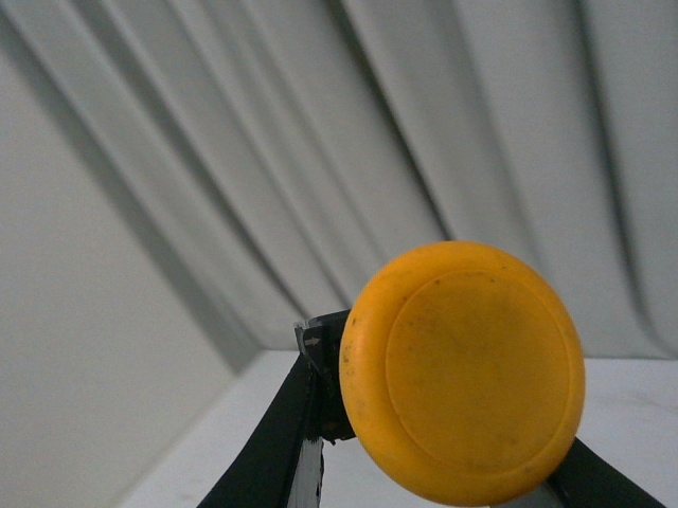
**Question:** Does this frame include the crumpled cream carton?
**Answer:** nope

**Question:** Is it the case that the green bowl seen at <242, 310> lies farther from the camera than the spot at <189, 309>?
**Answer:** No green bowl in view, so I can't say.

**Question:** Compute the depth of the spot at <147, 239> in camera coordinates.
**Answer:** 79.7 cm

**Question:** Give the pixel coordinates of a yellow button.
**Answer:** <462, 370>

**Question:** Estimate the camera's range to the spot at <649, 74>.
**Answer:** 29.9 cm

